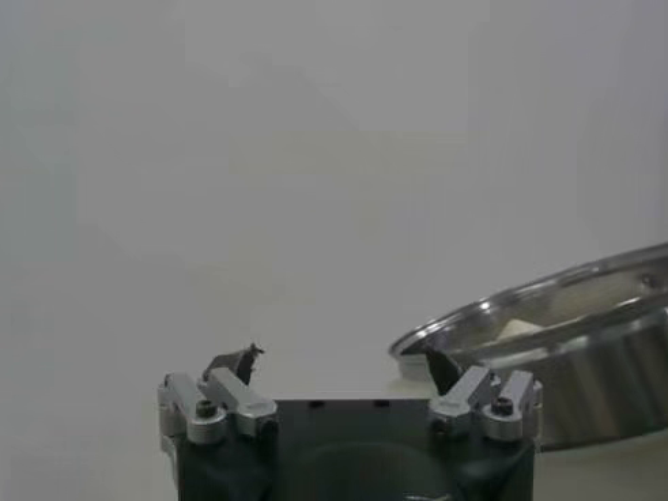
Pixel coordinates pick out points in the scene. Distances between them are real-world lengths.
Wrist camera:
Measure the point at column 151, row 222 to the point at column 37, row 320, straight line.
0.212 m
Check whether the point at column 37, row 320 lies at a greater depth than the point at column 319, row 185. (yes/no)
No
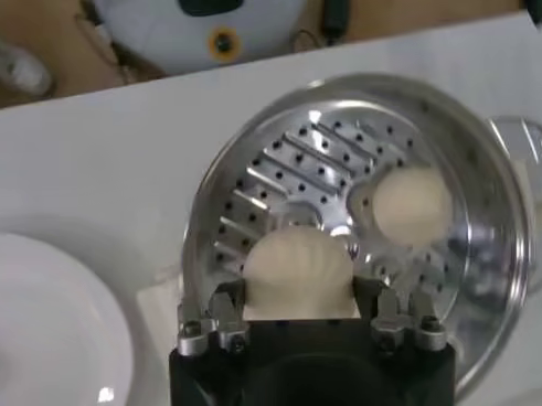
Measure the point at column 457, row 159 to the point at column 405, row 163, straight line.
0.050 m
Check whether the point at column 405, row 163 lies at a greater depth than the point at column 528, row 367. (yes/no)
No
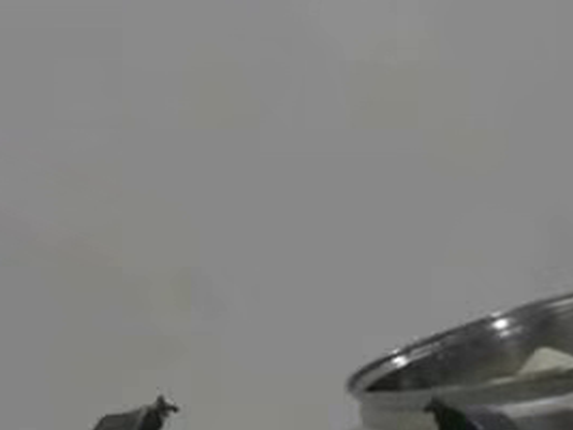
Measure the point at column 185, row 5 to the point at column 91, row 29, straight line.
0.104 m
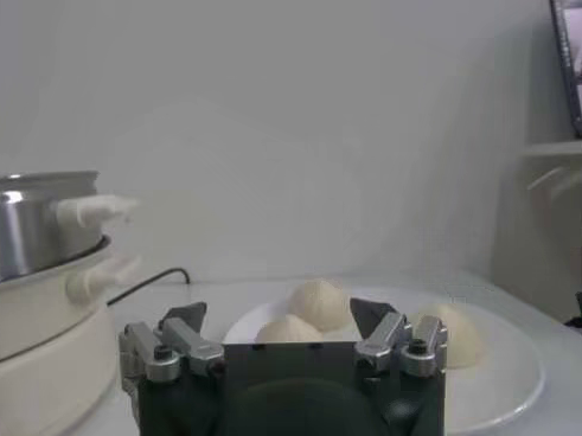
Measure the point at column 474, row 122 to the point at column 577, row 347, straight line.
0.442 m
